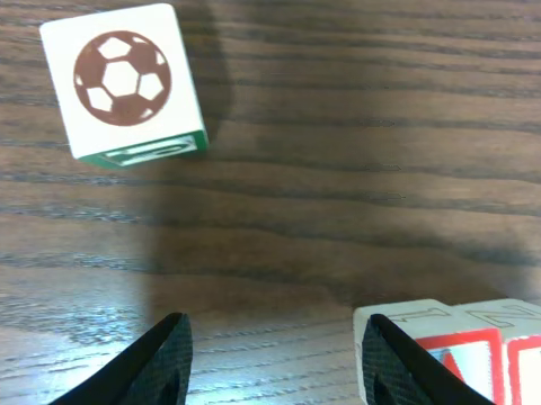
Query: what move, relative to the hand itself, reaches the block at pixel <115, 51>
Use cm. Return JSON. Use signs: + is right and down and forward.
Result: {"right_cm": -3.4, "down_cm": -6.7, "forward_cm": 1.7}
